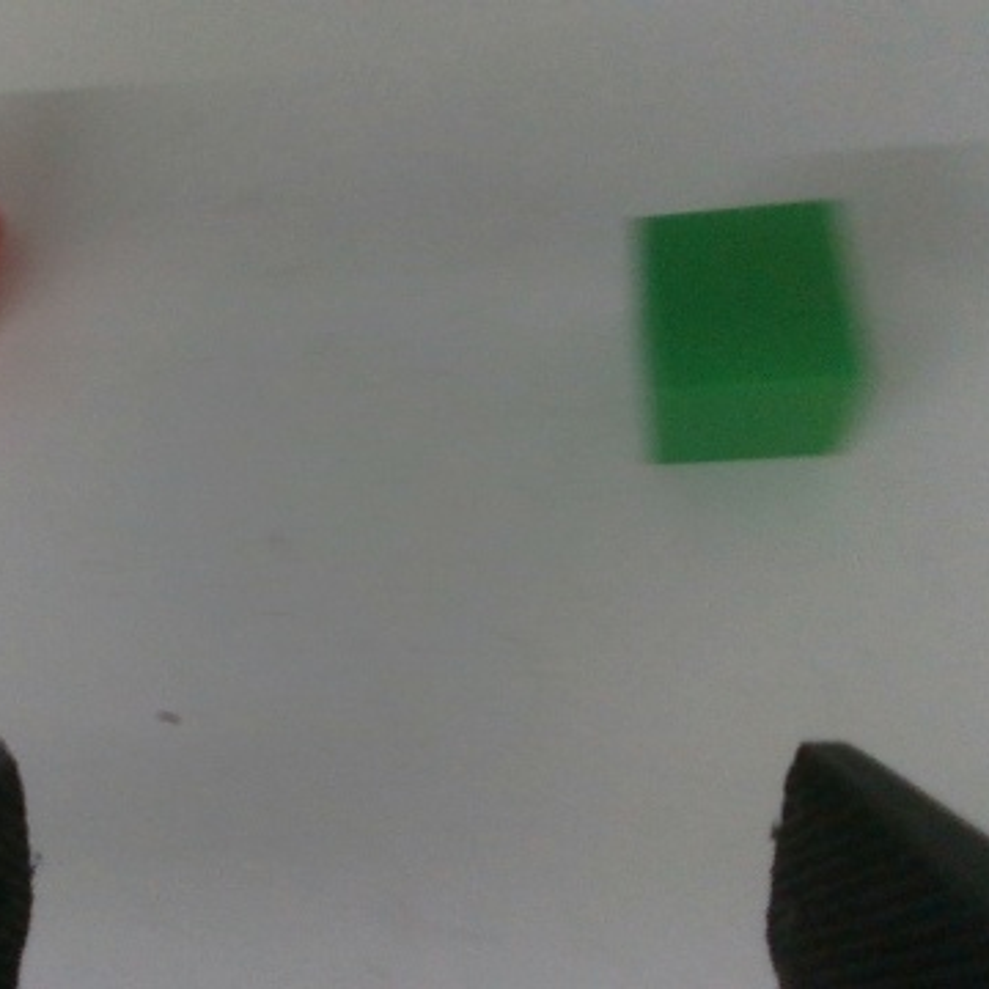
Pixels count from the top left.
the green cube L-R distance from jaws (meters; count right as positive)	+0.095
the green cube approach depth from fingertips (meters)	0.206
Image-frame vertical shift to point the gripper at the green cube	up
